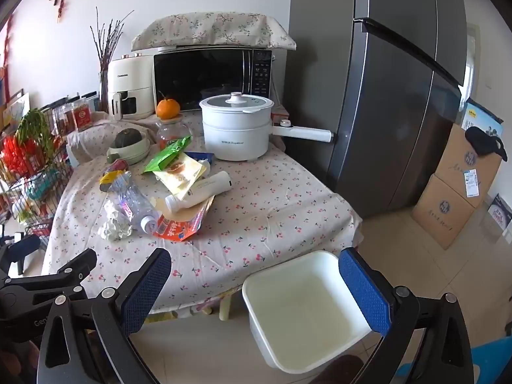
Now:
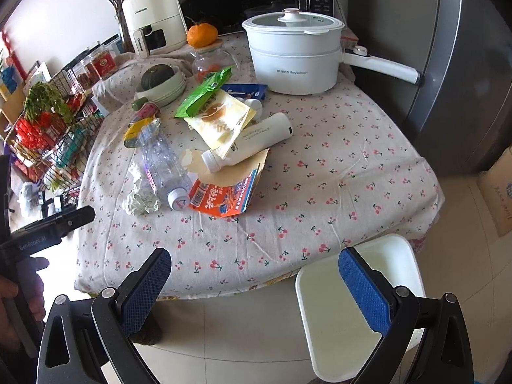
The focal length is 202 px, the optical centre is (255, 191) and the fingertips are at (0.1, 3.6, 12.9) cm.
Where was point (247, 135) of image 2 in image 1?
[199, 185]
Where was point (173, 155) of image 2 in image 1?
[142, 198]
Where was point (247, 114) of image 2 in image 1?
[200, 169]
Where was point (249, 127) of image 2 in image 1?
[200, 180]
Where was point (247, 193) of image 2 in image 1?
[200, 221]
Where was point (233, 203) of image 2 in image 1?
[189, 229]
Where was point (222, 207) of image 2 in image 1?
[181, 234]
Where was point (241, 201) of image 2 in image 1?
[196, 225]
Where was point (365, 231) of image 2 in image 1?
[290, 244]
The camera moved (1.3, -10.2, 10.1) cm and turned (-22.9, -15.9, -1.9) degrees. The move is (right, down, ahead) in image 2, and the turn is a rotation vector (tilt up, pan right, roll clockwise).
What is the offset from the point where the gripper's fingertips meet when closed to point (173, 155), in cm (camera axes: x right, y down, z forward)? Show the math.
Same point in image 1: (142, 198)
Lens distortion: too large to triangulate
Depth ≈ 32.5 cm
Right of the camera ≈ -14.2 cm
Down from the camera ≈ -6.2 cm
From the fingertips = (right, down, depth) − fingertips = (-14.2, -6.2, 32.5) − (0.1, 3.6, 12.9) = (-14.3, -9.8, 19.6) cm
Is that point where the fingertips would close? no
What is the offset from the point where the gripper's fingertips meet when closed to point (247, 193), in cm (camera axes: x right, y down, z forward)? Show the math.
Same point in image 1: (200, 221)
Lens distortion: small
With the camera's turn undone = (200, 221) rotated by (22.9, 15.9, 1.9) degrees = (258, 138)
Disparity in y = 138 − 193 = -55 px
Pixels from centre = 138 − 191 = -53 px
Depth = (focal length × move down − pixels from centre × move ahead) ÷ disparity = (202 × (-10.2) − (-53) × 10.1) ÷ (-55) = (-2060.4 − (-535.3)) ÷ (-55) = -1525.1 ÷ (-55) = 27.7 cm
Right of the camera = (x − centre x) × depth ÷ focal length = (247 − 255) × 27.7 ÷ 202 = -1.1 cm
Down from the camera = (y − centre y) × depth ÷ focal length = (193 − 191) × 27.7 ÷ 202 = 0.3 cm
From the fingertips = (right, down, depth) − fingertips = (-1.1, 0.3, 27.7) − (0.1, 3.6, 12.9) = (-1.2, -3.3, 14.8) cm
Is that point where the fingertips would close? no
